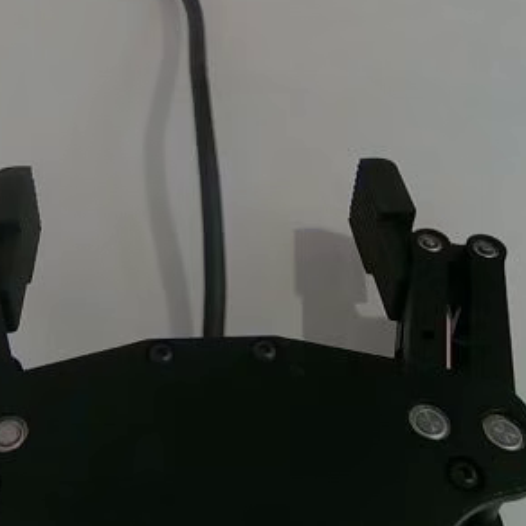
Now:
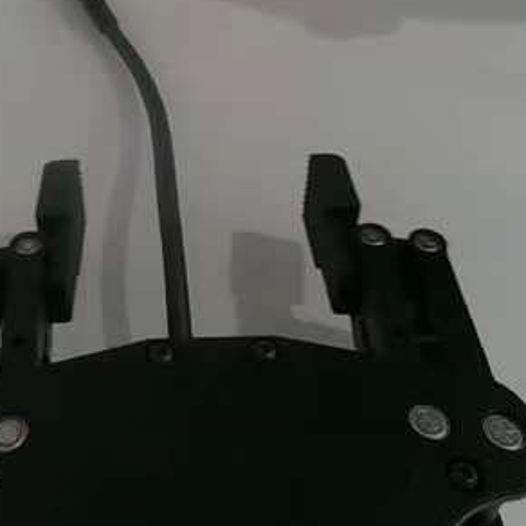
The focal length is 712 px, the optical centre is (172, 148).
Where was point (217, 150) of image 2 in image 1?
[258, 45]
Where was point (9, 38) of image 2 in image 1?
out of view
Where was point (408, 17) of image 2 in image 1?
out of view
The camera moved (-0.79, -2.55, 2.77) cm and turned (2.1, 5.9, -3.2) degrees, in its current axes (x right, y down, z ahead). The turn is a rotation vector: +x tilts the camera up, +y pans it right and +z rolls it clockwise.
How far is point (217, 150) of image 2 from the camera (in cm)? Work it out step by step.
Match in image 1: (258, 45)
Lens distortion: small
Without the rotation = (258, 45) rotated by (-2.1, -5.9, 3.2) degrees = (189, 75)
Disparity in y = 75 - 150 = -75 px
Pixels from centre = 75 - 148 = -73 px
Depth = (focal length * move down - pixels from centre * move ahead) / disparity = (712 * (-2.55) - (-73) * 2.77) / (-75) = (-1815.6 - (-202.21)) / (-75) = -1613.39 / (-75) = 21.5 cm
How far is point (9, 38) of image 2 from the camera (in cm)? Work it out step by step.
Match in image 1: out of view, so can't triangulate
Depth ~ 24.5 cm
